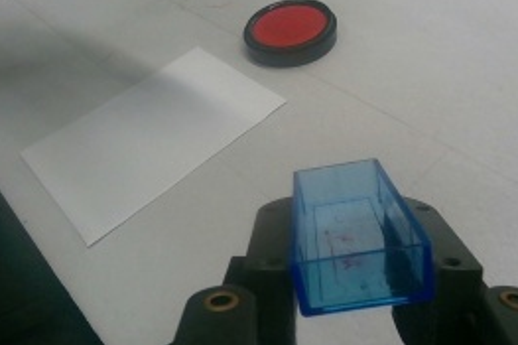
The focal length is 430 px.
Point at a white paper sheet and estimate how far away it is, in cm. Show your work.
Pixel: (119, 156)
Endpoints: (56, 199), (234, 69)
Size in pixels = sqrt((234 - 56)^2 + (199 - 69)^2) = 220 px
Real size ≈ 14.6 cm
Depth = focal length * real size / size in pixels = 430 * 14.6 / 220 = 28.5 cm
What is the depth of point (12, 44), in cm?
36.9
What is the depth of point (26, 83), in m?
0.331
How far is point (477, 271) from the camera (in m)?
0.074
